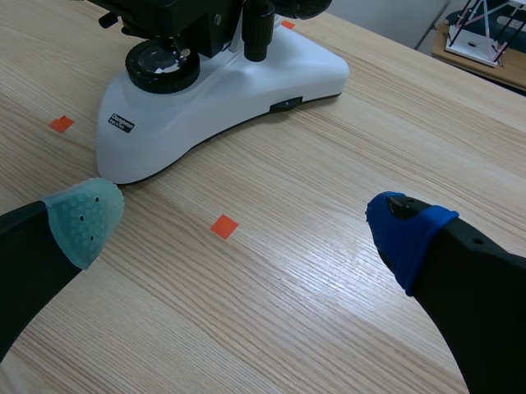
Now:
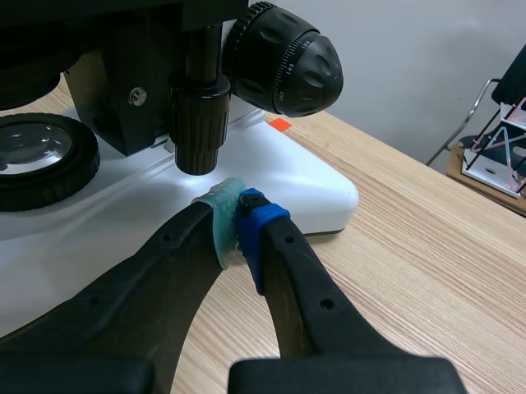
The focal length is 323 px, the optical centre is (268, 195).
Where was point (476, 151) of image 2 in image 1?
[459, 26]
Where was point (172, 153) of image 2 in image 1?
[236, 52]
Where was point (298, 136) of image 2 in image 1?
[302, 33]
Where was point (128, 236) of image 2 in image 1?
[224, 103]
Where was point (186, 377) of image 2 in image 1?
[265, 177]
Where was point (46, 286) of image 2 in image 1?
[188, 134]
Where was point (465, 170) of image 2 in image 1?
[448, 46]
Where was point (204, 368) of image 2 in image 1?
[273, 172]
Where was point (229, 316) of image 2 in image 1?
[280, 148]
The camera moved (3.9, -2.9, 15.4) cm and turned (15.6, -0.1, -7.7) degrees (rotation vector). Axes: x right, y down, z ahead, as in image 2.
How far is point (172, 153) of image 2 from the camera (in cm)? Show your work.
In image 1: (236, 52)
Lens distortion: small
Corrected for the turn = (236, 52) rotated by (-15.6, 0.1, 7.7) degrees = (251, 145)
Shift in x = 251 − 172 = 79 px
Pixels from centre = 251 − 268 = -17 px
Depth = (focal length × move right − pixels from centre × move ahead) / shift = (323 × 3.9 − (-17) × 15.4) / 79 = (1259.7 − (-261.8)) / 79 = 1521.5 / 79 = 19.3 cm
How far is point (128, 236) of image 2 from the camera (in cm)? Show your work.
In image 1: (224, 103)
Lens distortion: small
Corrected for the turn = (224, 103) rotated by (-15.6, 0.1, 7.7) degrees = (233, 188)
Shift in x = 233 − 128 = 105 px
Pixels from centre = 233 − 268 = -35 px
Depth = (focal length × move right − pixels from centre × move ahead) / shift = (323 × 3.9 − (-35) × 15.4) / 105 = (1259.7 − (-539)) / 105 = 1798.7 / 105 = 17.1 cm
